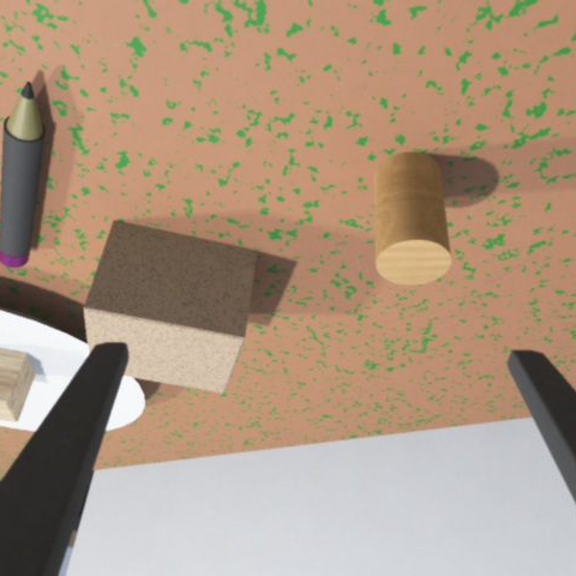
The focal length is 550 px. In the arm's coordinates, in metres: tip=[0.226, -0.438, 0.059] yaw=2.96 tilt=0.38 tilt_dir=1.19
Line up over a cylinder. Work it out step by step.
Cylinder: pixel (411, 220)
Spot straight below the gripper: (336, 2)
Gap right in the image ≈ 0.035 m
Gap up in the image ≈ -0.058 m
Image right, in the arm's axes = (cos(yaw), sin(yaw)) = (cos(2.96), sin(2.96)) = (-0.984, 0.181)
Image up, in the arm's axes = (-sin(yaw), cos(yaw)) = (-0.181, -0.984)
Move = gap right × image right + gap up × image up = 0.035 × (-0.984, 0.181) + (-0.058) × (-0.181, -0.984) = (-0.024, 0.063) m
Target = tip + move = (0.226, -0.438) + (-0.024, 0.063) = (0.202, -0.375) m
Distance to move = √((-0.024)² + 0.063²) = 0.067 m
Lined up before moving (within 0.02 m)? 0.067 ≥ 0.02, so no
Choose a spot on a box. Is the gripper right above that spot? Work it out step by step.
Box: pixel (172, 305)
Spot straight below the gripper: (336, 2)
Gap right in the image ≈ -0.062 m
Gap up in the image ≈ -0.122 m
Image right, in the arm's axes = (cos(yaw), sin(yaw)) = (cos(2.96), sin(2.96)) = (-0.984, 0.181)
Image up, in the arm's axes = (-sin(yaw), cos(yaw)) = (-0.181, -0.984)
Move = gap right × image right + gap up × image up = -0.062 × (-0.984, 0.181) + (-0.122) × (-0.181, -0.984) = (0.083, 0.109) m
Target = tip + move = (0.226, -0.438) + (0.083, 0.109) = (0.309, -0.329) m
Distance to move = √(0.083² + 0.109²) = 0.137 m
Lined up (within 0.02 m)? 0.137 ≥ 0.02, so no
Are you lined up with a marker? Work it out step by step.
Marker: pixel (19, 179)
Spot straight below the gripper: (336, 2)
Gap right in the image ≈ -0.126 m
Gap up in the image ≈ -0.076 m
Image right, in the arm's axes = (cos(yaw), sin(yaw)) = (cos(2.96), sin(2.96)) = (-0.984, 0.181)
Image up, in the arm's axes = (-sin(yaw), cos(yaw)) = (-0.181, -0.984)
Move = gap right × image right + gap up × image up = -0.126 × (-0.984, 0.181) + (-0.076) × (-0.181, -0.984) = (0.138, 0.052) m
Target = tip + move = (0.226, -0.438) + (0.138, 0.052) = (0.364, -0.386) m
Distance to move = √(0.138² + 0.052²) = 0.147 m
Lined up (within 0.02 m)? 0.147 ≥ 0.02, so no
